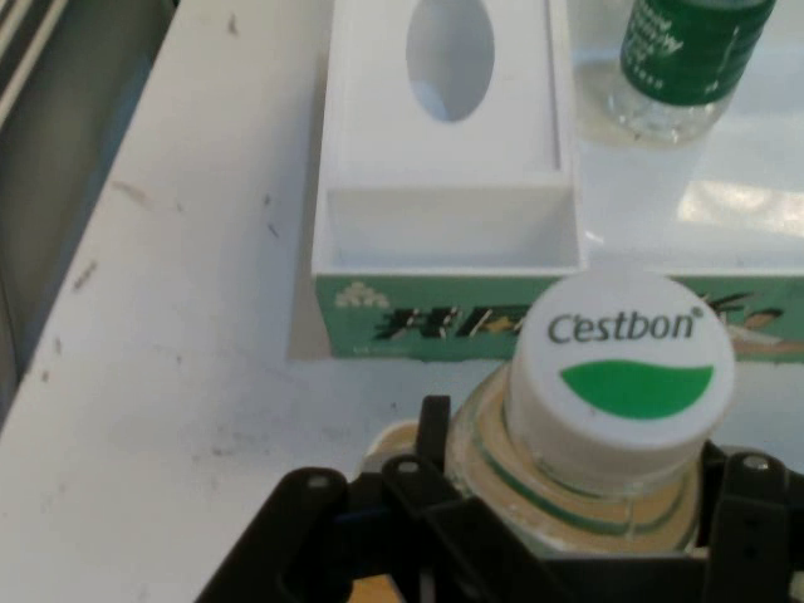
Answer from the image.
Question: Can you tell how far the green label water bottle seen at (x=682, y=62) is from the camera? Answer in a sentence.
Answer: I'd estimate 14.1 inches.

